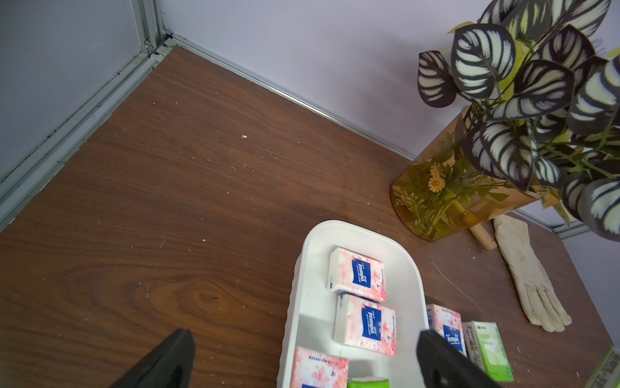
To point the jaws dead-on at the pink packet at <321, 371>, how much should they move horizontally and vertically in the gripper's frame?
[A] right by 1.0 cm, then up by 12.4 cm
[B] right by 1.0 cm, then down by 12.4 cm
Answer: B
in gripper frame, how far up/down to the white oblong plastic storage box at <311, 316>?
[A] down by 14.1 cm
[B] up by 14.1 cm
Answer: A
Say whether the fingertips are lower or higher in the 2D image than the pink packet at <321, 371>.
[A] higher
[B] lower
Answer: A
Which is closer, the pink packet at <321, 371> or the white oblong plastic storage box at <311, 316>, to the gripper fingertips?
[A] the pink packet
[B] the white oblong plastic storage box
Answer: A
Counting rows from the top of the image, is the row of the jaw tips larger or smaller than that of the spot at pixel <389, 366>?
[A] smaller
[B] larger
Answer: A
